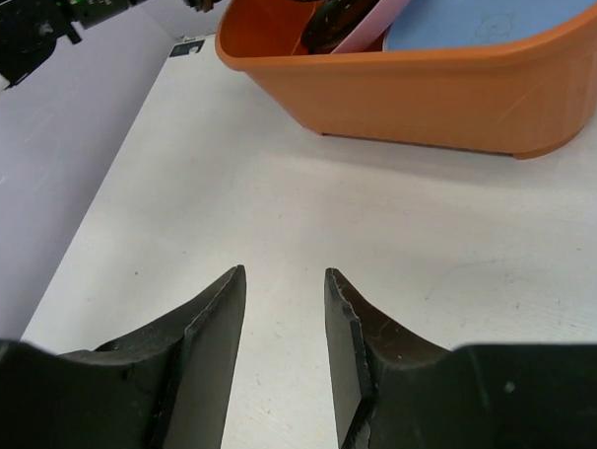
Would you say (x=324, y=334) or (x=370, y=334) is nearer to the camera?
(x=370, y=334)

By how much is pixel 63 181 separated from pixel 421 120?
72.9cm

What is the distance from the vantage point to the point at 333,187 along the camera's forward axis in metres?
0.480

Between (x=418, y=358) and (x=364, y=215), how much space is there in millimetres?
378

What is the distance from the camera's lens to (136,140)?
0.796 metres

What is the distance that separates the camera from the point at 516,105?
292mm

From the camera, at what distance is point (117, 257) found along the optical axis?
2.179ft

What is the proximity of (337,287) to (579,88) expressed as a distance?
0.274 metres

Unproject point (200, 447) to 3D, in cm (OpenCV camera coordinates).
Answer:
(-2.2, 4.9, 8.3)

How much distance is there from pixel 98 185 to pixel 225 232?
45.2 cm

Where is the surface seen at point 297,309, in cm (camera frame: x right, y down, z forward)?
(-0.2, 9.6, 43.7)

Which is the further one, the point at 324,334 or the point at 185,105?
the point at 185,105

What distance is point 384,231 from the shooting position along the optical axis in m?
0.417

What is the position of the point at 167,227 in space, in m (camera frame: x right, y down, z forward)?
(-0.210, 0.005, 0.622)

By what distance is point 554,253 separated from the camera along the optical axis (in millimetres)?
326

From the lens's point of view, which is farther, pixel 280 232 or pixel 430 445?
pixel 280 232

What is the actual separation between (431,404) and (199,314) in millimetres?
64

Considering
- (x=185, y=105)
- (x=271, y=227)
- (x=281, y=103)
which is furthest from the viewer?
(x=185, y=105)

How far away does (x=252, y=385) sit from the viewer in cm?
42.6

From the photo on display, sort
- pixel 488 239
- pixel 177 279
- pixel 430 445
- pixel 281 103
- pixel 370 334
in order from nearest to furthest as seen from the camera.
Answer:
pixel 430 445, pixel 370 334, pixel 488 239, pixel 281 103, pixel 177 279

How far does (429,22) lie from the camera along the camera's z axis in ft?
1.327

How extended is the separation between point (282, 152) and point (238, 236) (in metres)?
0.134

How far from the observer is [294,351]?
0.416m
